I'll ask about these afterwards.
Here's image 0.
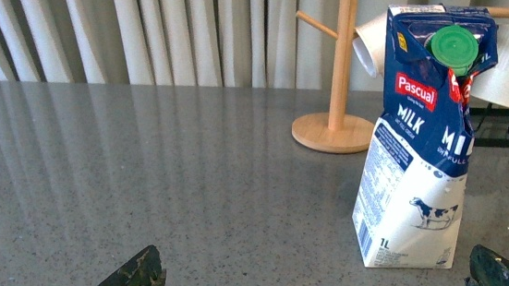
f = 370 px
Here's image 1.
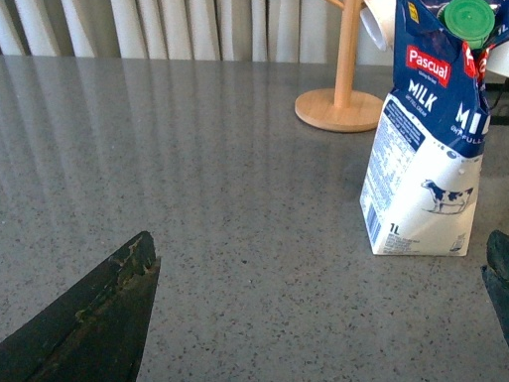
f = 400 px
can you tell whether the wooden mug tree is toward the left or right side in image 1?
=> right
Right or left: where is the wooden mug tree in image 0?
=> right
